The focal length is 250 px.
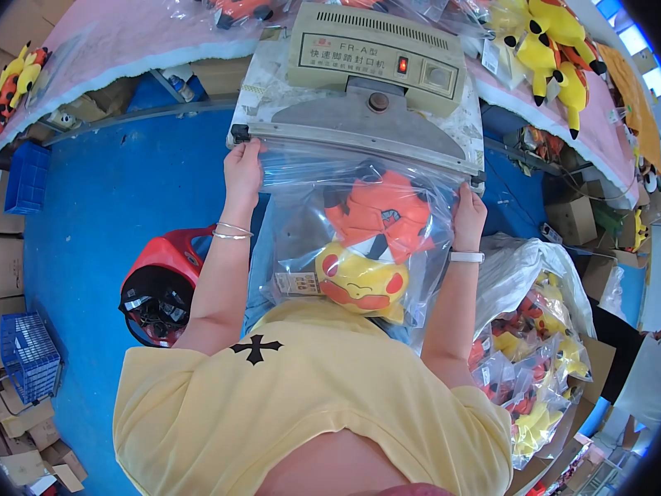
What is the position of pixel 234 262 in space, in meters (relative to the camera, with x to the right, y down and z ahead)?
(-0.141, 0.022, 0.356)

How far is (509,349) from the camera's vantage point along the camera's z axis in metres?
0.74

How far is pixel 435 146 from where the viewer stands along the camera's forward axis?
35.4cm

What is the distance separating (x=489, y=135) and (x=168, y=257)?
1.65 meters

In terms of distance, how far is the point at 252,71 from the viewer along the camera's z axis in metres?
0.38

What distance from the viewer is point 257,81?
387mm

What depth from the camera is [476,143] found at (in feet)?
1.38

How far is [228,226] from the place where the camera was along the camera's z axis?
351 mm

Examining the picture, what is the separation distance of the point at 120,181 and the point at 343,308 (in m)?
1.34

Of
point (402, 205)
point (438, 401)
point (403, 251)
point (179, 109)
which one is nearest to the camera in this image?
point (438, 401)

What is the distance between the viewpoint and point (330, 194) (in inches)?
15.81

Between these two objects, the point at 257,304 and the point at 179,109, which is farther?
the point at 179,109

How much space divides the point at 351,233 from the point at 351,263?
0.159 feet

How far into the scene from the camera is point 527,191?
113.7 centimetres

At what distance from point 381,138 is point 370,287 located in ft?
0.77

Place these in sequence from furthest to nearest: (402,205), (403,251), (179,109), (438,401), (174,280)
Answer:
(179,109) > (174,280) > (403,251) > (402,205) > (438,401)

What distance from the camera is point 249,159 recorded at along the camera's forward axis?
34.6 cm

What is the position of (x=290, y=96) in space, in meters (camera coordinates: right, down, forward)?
(-0.068, -0.274, 0.396)

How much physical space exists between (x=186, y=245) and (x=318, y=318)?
48.7 cm

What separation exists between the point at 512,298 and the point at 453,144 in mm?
524

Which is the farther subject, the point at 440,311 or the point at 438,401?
the point at 440,311

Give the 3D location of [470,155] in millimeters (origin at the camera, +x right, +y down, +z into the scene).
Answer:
(275, -176, 417)

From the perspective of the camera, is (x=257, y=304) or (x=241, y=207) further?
(x=257, y=304)
